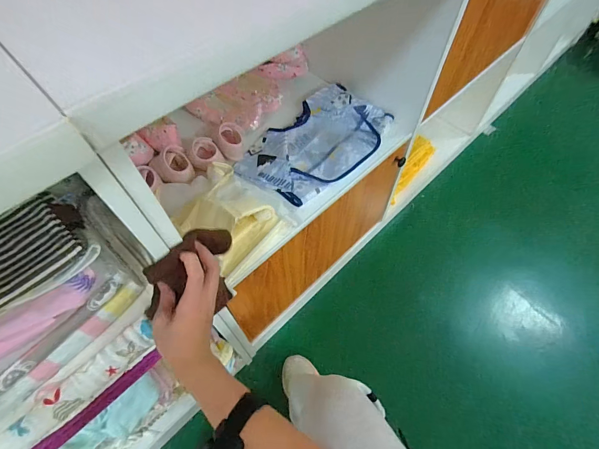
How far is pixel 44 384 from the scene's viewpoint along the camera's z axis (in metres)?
0.417

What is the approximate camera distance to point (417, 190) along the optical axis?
1.253 m

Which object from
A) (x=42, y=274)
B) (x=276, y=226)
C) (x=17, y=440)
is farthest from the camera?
(x=276, y=226)

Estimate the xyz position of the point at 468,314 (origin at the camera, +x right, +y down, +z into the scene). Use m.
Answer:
(0.593, 0.317, 1.143)

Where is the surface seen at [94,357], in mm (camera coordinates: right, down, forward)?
(-281, 183, 446)

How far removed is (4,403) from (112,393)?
0.407ft

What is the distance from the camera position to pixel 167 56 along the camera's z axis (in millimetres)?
773

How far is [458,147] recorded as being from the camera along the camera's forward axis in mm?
1267

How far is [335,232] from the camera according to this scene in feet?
2.668

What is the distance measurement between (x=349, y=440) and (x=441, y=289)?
0.915 metres

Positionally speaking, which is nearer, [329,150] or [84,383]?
[84,383]

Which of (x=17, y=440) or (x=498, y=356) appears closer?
(x=17, y=440)

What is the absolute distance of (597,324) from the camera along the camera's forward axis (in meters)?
0.963

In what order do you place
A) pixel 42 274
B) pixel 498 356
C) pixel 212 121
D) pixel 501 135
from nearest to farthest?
1. pixel 42 274
2. pixel 212 121
3. pixel 498 356
4. pixel 501 135

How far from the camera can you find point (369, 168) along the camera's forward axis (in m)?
0.723

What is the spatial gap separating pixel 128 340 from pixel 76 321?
0.074 m

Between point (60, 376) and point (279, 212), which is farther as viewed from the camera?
point (279, 212)

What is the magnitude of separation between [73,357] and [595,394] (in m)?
1.315

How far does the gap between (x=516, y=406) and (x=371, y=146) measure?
95.7cm

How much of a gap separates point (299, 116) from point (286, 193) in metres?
0.233

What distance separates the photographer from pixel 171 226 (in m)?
0.365

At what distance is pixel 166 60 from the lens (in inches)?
30.54

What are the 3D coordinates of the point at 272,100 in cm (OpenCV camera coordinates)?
(-6.3, -29.3, 77.2)
